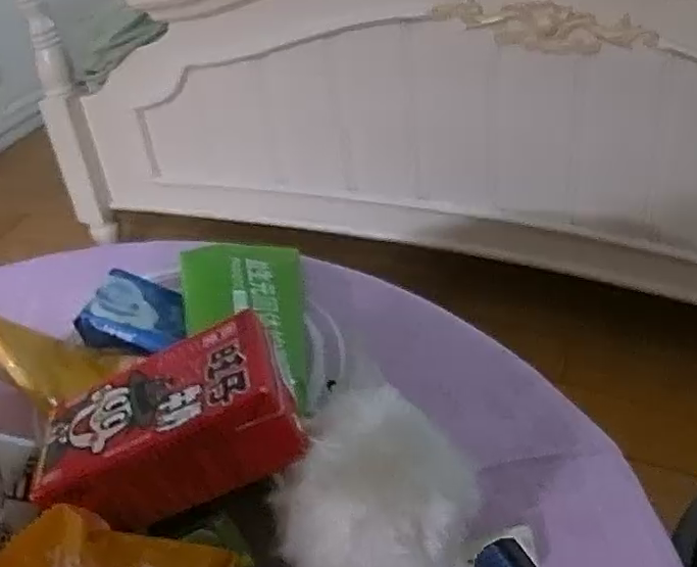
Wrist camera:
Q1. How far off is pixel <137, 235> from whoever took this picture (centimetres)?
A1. 149.0 cm.

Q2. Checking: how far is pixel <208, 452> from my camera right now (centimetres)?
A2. 17.2 cm.

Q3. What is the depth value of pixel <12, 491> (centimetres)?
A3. 17.3 cm.

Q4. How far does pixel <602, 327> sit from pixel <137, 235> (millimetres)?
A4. 1077 mm.

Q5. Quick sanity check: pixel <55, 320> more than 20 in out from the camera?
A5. No.

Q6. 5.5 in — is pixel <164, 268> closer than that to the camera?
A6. No.

